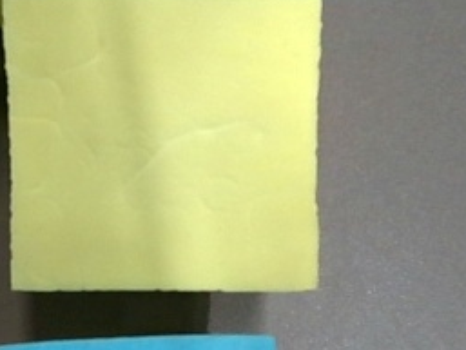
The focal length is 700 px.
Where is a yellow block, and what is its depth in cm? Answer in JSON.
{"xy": [165, 104], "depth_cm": 13.8}
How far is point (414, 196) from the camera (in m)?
0.200
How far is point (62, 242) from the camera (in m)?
0.140
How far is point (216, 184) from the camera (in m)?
0.139
